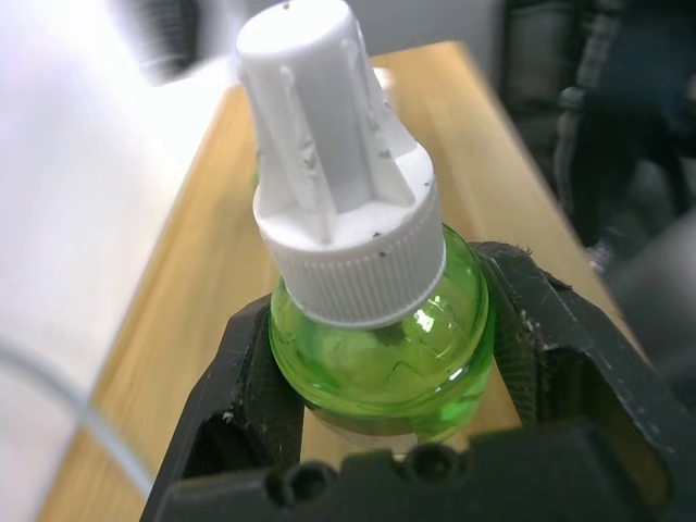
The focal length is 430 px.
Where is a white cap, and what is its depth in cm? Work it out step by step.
Pixel: (346, 206)
Edges: (259, 176), (423, 149)
Size in pixels = sqrt((423 - 259)**2 + (176 - 149)**2) = 166 px
Real size ~ 2.5 cm
Distance = focal length * real size / size in pixels = 430 * 2.5 / 166 = 6.5 cm
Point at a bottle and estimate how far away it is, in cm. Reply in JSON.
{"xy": [381, 328], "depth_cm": 6.9}
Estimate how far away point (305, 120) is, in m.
0.057
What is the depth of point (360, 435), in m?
0.077
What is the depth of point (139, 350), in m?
0.244
